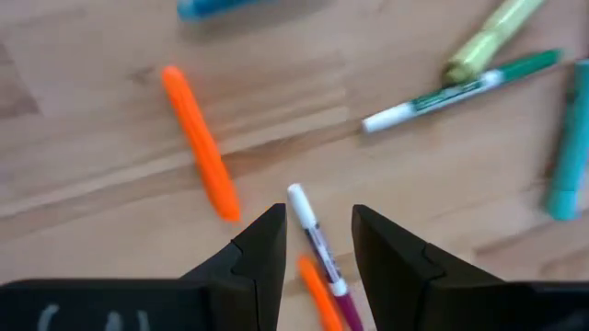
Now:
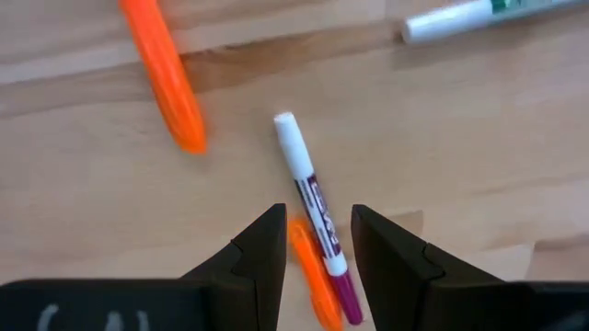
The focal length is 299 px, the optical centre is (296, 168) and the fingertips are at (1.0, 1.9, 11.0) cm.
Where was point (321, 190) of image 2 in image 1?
[324, 233]
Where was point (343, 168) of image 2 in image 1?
[337, 215]
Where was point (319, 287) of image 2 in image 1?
[326, 308]
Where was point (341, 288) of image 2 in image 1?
[345, 306]
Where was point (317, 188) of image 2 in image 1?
[321, 231]
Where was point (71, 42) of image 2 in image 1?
[148, 156]
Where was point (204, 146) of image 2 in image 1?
[238, 217]
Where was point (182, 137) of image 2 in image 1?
[223, 208]
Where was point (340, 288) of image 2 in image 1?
[343, 306]
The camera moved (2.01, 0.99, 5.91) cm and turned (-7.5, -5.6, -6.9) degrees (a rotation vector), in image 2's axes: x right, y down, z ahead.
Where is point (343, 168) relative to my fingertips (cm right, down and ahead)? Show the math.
Same point in image 1: (337, 215)
Lens distortion: small, but the shift is too small to rely on once the turn is undone
Depth by eye ≈ 14.3 cm
Right of the camera = (x - centre x) × depth / focal length = (343 - 296) × 14.3 / 299 = 2.2 cm
Down from the camera = (y - centre y) × depth / focal length = (168 - 168) × 14.3 / 299 = 0.0 cm
Offset = (right, down, depth) - fingertips = (2.2, 0.0, 14.3) - (1.0, 1.9, 11.0) = (1.2, -1.9, 3.3) cm
Between the fingers? no
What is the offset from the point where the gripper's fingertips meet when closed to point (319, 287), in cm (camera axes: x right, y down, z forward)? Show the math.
Same point in image 1: (326, 308)
Lens distortion: small
With the camera's turn undone = (326, 308) rotated by (7.5, 5.6, 6.9) degrees = (339, 268)
Disparity in x = 339 - 319 = 20 px
Pixels from centre = 339 - 296 = 43 px
Depth = (focal length × move right - pixels from centre × move ahead) / disparity = (299 × 2.01 - 43 × 5.91) / 20 = (600.99 - 254.13) / 20 = 346.86 / 20 = 17.3 cm
Right of the camera = (x - centre x) × depth / focal length = (319 - 296) × 17.3 / 299 = 1.3 cm
Down from the camera = (y - centre y) × depth / focal length = (287 - 168) × 17.3 / 299 = 6.9 cm
Offset = (right, down, depth) - fingertips = (1.3, 6.9, 17.3) - (1.0, 1.9, 11.0) = (0.3, 5.0, 6.3) cm
Between the fingers? no
